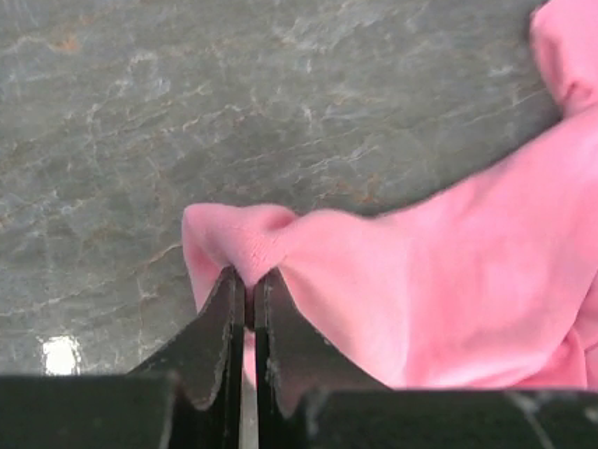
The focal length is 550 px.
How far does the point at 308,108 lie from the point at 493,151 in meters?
0.167

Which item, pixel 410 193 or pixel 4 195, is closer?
pixel 4 195

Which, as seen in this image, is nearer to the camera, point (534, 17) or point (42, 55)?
point (42, 55)

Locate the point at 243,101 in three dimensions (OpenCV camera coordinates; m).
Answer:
(-0.044, -0.097, 0.427)

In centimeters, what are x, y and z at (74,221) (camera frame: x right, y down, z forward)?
(-15.9, -0.2, 37.6)

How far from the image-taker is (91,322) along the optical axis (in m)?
0.368

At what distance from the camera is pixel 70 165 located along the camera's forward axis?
0.382 metres

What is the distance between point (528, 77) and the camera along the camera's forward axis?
50.5cm

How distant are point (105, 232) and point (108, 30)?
15.8cm

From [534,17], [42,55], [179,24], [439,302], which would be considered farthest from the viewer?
[534,17]

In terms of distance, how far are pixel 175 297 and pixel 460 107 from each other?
11.38 inches

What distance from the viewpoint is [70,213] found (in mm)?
376

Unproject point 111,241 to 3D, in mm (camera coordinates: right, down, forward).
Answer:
(-134, 12, 381)

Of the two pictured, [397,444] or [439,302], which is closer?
[397,444]

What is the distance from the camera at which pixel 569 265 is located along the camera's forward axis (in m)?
0.384

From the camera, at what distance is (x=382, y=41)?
0.471 m

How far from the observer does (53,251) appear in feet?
1.211

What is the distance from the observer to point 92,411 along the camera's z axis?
0.032 m

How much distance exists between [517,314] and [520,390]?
358mm

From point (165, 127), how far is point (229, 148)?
5.1 cm

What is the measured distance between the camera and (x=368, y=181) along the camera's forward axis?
17.46 inches

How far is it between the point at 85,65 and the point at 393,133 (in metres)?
0.249

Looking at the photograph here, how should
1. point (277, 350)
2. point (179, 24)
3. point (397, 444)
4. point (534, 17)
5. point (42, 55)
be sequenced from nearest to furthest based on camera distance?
1. point (397, 444)
2. point (277, 350)
3. point (42, 55)
4. point (179, 24)
5. point (534, 17)
